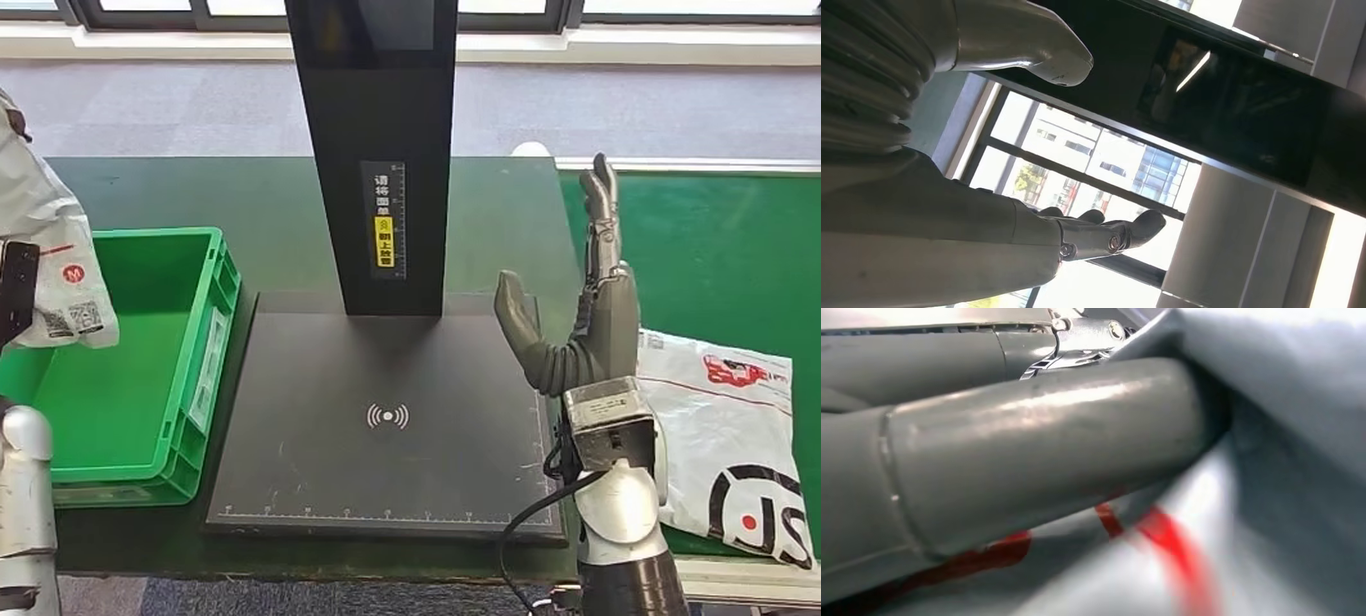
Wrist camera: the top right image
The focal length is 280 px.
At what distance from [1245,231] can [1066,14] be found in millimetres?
2114

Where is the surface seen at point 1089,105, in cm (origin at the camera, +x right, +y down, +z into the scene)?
(-0.4, -6.1, 32.9)

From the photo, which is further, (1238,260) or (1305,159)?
(1238,260)

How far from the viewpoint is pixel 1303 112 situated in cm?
31.2

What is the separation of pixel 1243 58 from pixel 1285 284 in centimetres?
214.9

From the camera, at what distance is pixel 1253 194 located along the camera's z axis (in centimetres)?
203.2

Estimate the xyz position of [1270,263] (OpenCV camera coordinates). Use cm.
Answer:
(123.4, 73.7, 189.8)

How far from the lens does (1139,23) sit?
0.326 m

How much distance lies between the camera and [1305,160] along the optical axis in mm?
312

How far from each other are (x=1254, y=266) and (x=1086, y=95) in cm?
211.9

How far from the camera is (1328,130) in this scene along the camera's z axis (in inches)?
12.30

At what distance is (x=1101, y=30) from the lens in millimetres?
332

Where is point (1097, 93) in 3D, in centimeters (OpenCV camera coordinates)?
(0.6, -7.6, 32.9)

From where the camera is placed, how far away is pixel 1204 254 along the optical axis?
1990mm

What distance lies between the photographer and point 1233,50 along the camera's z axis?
12.38 inches

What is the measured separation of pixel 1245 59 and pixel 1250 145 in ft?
0.327

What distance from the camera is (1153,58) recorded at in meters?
0.324

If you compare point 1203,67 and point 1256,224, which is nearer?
point 1203,67

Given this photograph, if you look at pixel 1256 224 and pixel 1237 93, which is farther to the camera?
pixel 1256 224

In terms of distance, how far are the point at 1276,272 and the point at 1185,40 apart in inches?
84.69
